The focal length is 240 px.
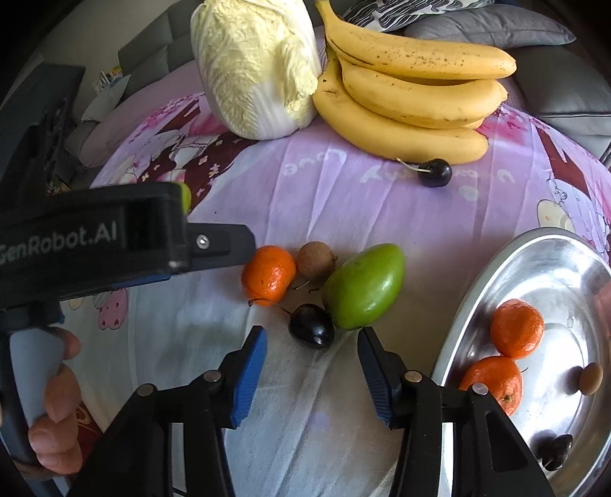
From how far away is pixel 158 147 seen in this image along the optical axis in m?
0.266

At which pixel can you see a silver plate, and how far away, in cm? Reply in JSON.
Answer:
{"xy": [477, 298], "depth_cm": 9.5}

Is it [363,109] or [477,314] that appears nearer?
[477,314]

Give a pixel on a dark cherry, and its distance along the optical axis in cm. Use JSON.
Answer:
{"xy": [311, 331], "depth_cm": 12.2}

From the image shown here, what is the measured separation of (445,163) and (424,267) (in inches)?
3.19

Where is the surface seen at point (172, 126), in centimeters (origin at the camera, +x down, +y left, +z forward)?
(-24.4, 23.5, 29.6)

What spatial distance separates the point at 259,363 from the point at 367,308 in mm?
59

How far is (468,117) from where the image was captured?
124 mm

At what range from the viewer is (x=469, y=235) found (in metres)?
0.133

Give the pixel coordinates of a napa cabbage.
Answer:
(252, 65)

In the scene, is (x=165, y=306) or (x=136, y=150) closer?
(x=165, y=306)

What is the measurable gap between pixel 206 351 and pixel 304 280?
86 mm

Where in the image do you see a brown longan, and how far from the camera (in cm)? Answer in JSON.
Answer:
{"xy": [315, 259], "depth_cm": 13.7}

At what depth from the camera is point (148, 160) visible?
0.258 metres

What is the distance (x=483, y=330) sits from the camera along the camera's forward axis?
0.350ft

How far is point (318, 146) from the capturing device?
0.624 feet

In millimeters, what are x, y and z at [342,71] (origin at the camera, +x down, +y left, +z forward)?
(-163, -27, 141)

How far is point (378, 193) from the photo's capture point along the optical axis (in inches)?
6.43

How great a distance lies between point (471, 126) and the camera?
14.7 cm

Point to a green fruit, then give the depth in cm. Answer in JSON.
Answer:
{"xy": [365, 287], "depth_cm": 11.5}

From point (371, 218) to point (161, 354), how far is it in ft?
0.630

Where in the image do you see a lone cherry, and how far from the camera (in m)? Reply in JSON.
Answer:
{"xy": [435, 173], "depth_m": 0.142}
